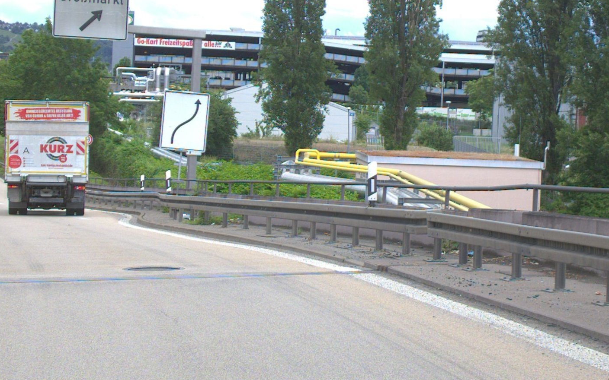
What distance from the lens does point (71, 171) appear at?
148 feet

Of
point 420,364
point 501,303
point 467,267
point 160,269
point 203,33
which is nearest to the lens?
point 420,364

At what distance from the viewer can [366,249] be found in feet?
74.3

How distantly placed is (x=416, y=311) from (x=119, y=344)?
11.2 feet

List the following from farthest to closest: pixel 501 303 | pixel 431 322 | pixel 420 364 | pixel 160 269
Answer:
pixel 160 269, pixel 501 303, pixel 431 322, pixel 420 364

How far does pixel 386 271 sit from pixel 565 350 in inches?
292

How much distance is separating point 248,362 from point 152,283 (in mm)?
6501

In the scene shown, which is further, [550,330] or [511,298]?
[511,298]

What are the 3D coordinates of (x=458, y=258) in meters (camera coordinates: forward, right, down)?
(20.00, 2.08, 0.91)

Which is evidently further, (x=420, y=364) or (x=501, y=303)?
(x=501, y=303)

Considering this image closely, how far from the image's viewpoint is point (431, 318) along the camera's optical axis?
13.6 m

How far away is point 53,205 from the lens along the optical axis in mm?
46717

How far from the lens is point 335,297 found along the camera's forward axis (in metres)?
15.5

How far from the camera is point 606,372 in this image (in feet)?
33.1

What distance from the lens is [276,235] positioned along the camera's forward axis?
27.7m

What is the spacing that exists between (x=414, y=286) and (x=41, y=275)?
16.3ft

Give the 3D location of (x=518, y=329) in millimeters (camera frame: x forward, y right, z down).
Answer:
(12663, 1828, 1183)

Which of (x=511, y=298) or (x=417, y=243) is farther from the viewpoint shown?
(x=417, y=243)

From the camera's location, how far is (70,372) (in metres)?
10.3

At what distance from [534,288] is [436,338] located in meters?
3.77

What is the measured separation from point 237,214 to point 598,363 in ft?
74.2

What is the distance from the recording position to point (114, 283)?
56.4 ft

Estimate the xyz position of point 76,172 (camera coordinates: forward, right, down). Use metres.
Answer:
(45.02, -6.93, -0.54)
